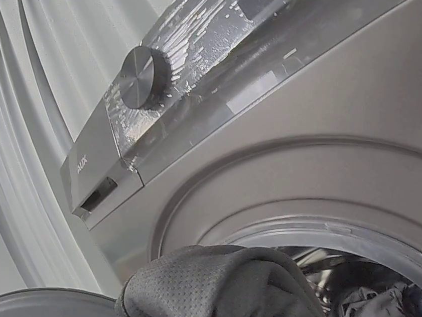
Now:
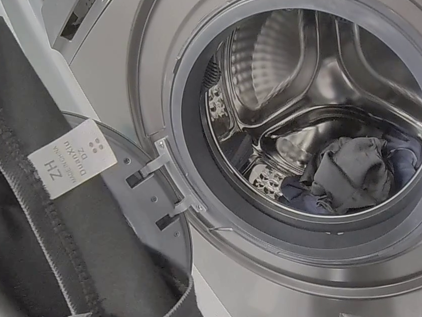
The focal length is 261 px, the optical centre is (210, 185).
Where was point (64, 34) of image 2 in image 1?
[85, 206]
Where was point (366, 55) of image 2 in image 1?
hidden
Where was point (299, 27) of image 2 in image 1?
hidden
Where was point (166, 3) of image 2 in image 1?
[187, 212]
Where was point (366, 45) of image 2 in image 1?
hidden
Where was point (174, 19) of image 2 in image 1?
[197, 227]
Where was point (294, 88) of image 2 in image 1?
hidden
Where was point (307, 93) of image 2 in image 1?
hidden
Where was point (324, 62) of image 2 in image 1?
hidden
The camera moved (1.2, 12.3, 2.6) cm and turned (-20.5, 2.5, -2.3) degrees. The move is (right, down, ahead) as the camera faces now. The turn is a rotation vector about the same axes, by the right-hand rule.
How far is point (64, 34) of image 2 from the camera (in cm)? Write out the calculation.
Match in image 1: (85, 206)
Lens distortion: too large to triangulate
Estimated depth ≈ 33.6 cm
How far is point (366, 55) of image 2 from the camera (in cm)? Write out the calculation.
Match in image 1: hidden, so can't triangulate
Estimated depth ≈ 38.6 cm
